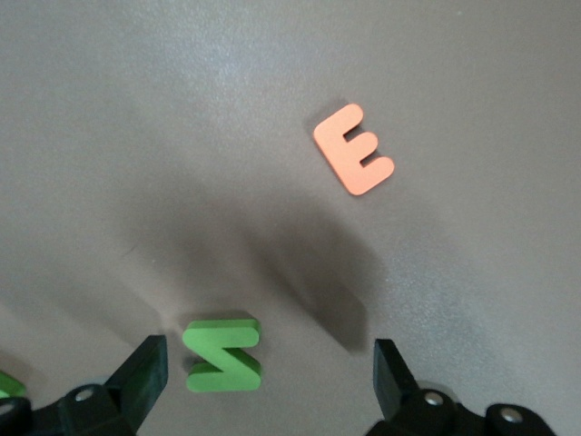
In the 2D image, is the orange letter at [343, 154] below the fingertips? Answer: Nope.
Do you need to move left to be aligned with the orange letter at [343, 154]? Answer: Nope.
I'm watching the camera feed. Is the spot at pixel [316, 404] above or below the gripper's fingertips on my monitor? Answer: Below.
